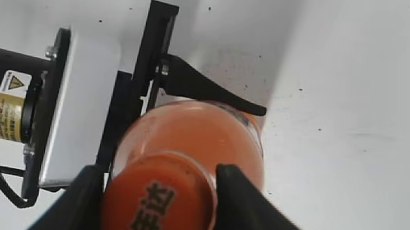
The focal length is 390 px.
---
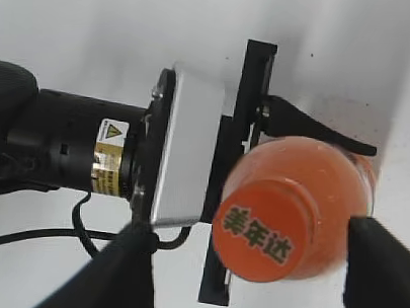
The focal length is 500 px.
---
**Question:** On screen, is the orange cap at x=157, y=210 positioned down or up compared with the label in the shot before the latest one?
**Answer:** down

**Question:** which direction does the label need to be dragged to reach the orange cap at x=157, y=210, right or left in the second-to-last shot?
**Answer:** right

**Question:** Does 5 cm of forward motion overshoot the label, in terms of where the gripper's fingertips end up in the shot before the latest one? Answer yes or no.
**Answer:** no

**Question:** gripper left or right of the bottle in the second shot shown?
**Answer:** left

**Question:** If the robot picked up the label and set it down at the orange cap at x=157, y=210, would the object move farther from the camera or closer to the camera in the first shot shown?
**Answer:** closer

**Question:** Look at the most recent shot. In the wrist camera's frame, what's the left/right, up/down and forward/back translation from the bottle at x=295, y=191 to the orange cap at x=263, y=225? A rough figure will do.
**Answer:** left: 1 cm, then down: 1 cm, then back: 0 cm

